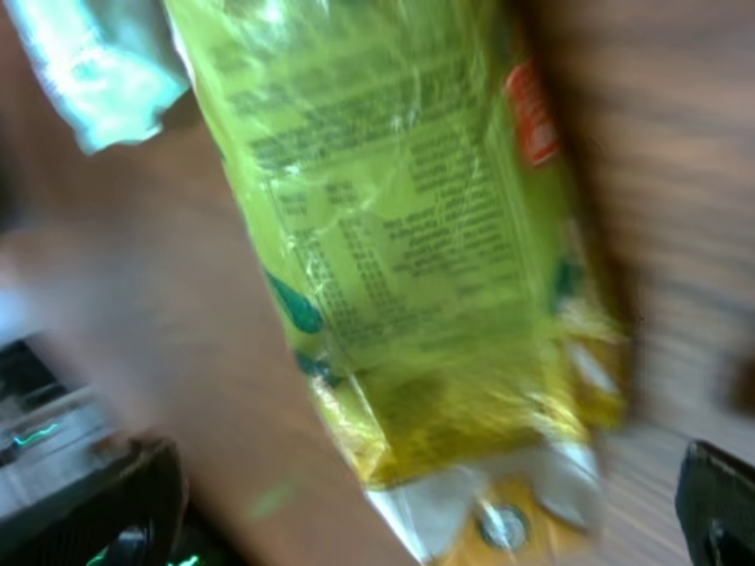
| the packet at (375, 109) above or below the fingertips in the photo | above |
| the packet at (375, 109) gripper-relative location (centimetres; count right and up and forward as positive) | (-0.9, 6.2, 1.7) |
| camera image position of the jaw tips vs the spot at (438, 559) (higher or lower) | higher |
